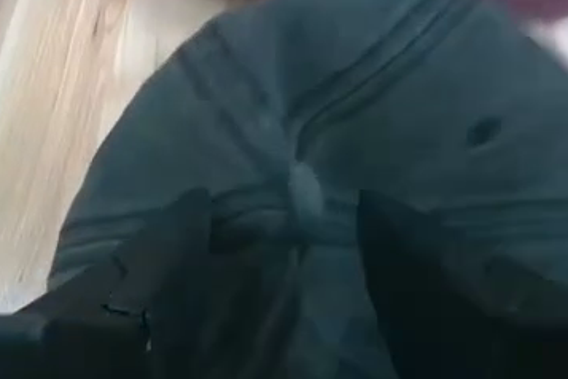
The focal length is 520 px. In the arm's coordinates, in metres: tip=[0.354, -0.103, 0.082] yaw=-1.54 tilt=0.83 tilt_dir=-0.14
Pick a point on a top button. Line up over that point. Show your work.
Top button: at (304, 191)
Going straight down, the gripper lands at: (284, 218)
Error right in the image: about 0.004 m
Error up in the image: about 0.006 m
Image right, in the arm's axes = (cos(yaw), sin(yaw)) = (cos(-1.54), sin(-1.54)) = (0.031, -1.000)
Image up, in the arm's axes = (-sin(yaw), cos(yaw)) = (1.000, 0.031)
Move = error right * image right + error up * image up = 0.004 * (0.031, -1.000) + 0.006 * (1.000, 0.031) = (0.006, -0.004) m
New position = tip + move = (0.354, -0.103) + (0.006, -0.004) = (0.360, -0.107) m
Length of the move = sqrt(0.006^2 + (-0.004)^2) = 0.007 m
Lined up before the move (within 0.02 m)? 0.007 < 0.02, so yes
